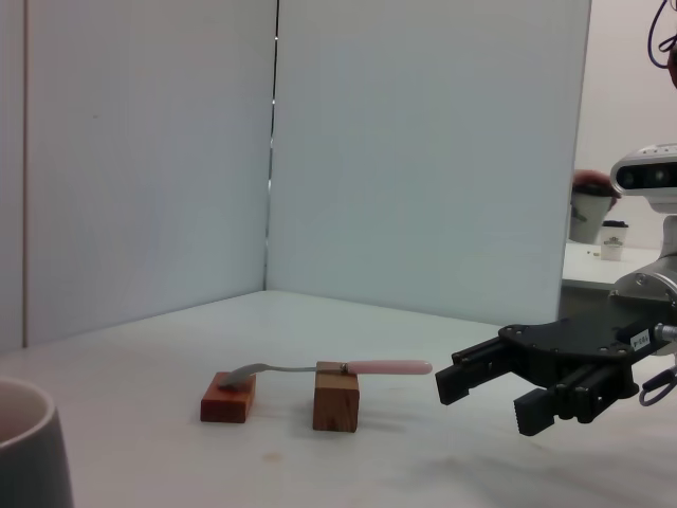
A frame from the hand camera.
Need depth of the point at (371, 122) from the camera. Reply in plain English.

Around 85.5 centimeters.

the camera and the point at (498, 424) more than 20 centimeters apart?

yes

What's the additional depth of the point at (452, 108) compared with the point at (15, 175)? Reply in plain English.

The point at (452, 108) sits 25.3 centimeters further back.

The point at (15, 175) and the point at (333, 24): distance? Reply in plain English.

About 48.2 centimeters.

